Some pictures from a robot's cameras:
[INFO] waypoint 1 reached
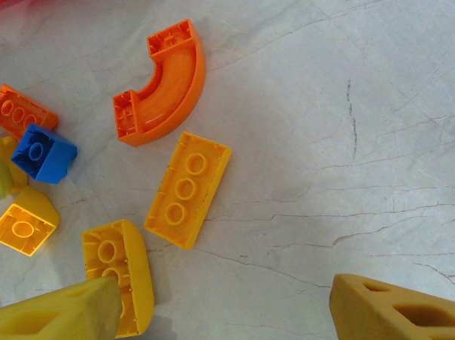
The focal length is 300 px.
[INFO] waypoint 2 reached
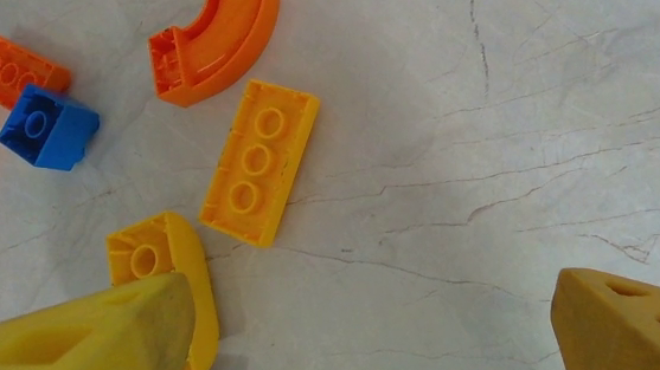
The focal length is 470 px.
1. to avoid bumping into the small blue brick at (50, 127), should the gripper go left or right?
right
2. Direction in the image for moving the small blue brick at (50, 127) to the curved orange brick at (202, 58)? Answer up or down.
up
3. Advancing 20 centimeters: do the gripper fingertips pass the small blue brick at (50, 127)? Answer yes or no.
yes
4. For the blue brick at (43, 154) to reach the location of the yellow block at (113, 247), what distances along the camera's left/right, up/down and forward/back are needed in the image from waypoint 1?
6.1 centimeters right, 5.8 centimeters down and 3.3 centimeters back
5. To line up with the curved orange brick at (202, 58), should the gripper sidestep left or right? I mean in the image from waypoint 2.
left
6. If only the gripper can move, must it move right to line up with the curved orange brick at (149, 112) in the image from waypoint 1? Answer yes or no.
no
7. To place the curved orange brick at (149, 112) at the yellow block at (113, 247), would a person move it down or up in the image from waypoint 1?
down
